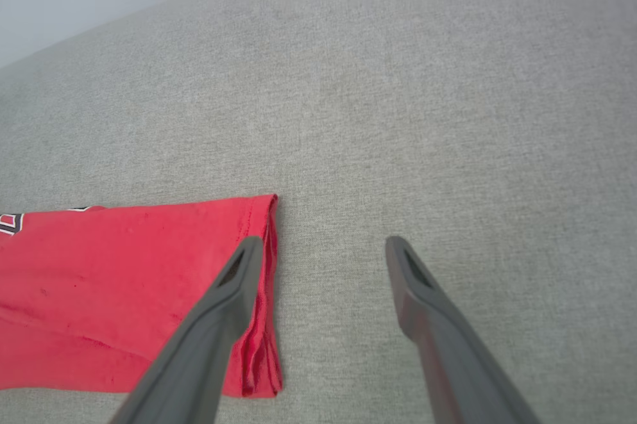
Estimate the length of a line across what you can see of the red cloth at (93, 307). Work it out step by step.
Actual size ≈ 13.3 cm
Endpoints: (91, 208), (96, 391)
Apparent size = sqrt((96 - 91)^2 + (391 - 208)^2) = 183 px
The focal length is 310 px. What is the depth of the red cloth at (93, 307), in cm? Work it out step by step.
Depth = focal length * actual size / apparent size = 310 * 13.3 / 183 = 22.5 cm
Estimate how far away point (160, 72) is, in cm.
29.1
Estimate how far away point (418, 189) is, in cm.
19.0
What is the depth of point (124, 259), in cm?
22.1
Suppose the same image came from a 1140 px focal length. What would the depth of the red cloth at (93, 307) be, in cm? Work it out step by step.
Depth = focal length * actual size / apparent size = 1140 * 13.3 / 183 = 82.9 cm
